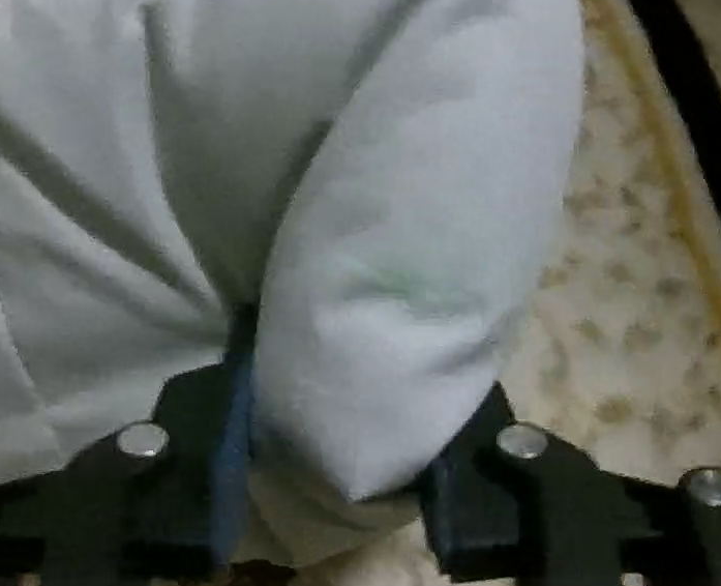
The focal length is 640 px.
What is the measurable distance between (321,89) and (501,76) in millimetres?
28

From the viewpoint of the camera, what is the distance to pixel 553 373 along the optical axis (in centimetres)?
16.2

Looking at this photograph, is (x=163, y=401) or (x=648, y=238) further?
(x=648, y=238)

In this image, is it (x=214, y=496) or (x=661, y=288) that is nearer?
(x=214, y=496)

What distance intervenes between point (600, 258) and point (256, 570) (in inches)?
5.04

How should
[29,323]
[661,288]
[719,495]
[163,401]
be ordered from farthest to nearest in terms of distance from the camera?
[661,288] → [29,323] → [163,401] → [719,495]

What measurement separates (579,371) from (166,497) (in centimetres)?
11.7

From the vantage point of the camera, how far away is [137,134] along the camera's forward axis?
0.344 feet

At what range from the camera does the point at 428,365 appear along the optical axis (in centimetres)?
9.0

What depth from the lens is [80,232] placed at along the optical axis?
0.359 ft

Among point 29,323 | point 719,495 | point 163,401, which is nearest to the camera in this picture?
point 719,495

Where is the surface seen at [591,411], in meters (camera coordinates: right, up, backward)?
(0.059, -0.033, -0.156)

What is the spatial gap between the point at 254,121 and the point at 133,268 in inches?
1.43

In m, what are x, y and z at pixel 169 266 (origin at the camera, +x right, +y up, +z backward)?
(-0.035, 0.004, -0.112)

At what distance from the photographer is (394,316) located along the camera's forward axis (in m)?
0.09

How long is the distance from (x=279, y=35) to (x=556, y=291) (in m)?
0.11

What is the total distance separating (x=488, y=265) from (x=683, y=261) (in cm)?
9.5

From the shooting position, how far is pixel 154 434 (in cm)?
8.3

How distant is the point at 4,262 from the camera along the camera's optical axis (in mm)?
110

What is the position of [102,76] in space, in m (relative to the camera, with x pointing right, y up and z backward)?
(-0.046, 0.037, -0.102)

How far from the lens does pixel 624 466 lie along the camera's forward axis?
148 mm

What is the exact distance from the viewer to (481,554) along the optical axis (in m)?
0.08
